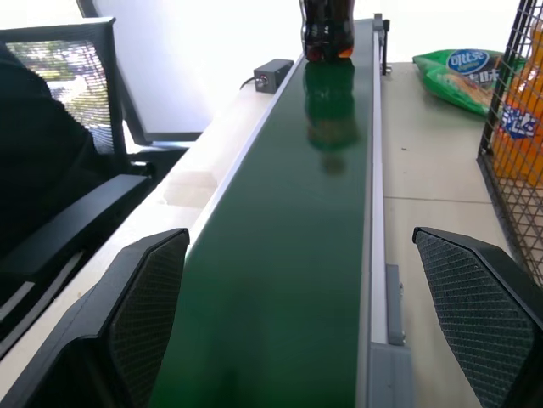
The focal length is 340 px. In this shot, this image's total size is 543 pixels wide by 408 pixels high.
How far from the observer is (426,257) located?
0.325ft

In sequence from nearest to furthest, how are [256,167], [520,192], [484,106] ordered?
[256,167]
[520,192]
[484,106]

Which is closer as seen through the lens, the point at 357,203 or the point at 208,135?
the point at 357,203

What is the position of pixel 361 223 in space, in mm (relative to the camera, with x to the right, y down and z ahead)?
(41, 8, 156)

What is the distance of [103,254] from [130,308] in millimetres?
249

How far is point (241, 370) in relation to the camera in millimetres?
104

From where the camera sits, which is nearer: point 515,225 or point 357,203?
point 357,203

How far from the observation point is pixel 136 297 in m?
0.067

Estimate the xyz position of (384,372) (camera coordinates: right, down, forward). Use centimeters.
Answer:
(3.6, 5.3, 10.5)

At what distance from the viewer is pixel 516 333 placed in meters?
0.062

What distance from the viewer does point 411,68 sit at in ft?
1.640

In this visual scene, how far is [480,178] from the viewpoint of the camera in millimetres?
286

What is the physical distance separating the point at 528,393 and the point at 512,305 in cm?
1.7

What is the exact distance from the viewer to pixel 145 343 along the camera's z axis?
70mm

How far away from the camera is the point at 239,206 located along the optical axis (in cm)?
17.6

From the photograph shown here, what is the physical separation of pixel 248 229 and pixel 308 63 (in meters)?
0.290

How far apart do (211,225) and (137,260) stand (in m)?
0.093

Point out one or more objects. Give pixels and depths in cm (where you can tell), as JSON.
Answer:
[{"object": "small black box", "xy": [271, 76], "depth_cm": 51.9}, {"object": "bottle", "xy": [330, 29], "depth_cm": 36.9}, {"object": "green chip bag", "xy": [466, 76]}]
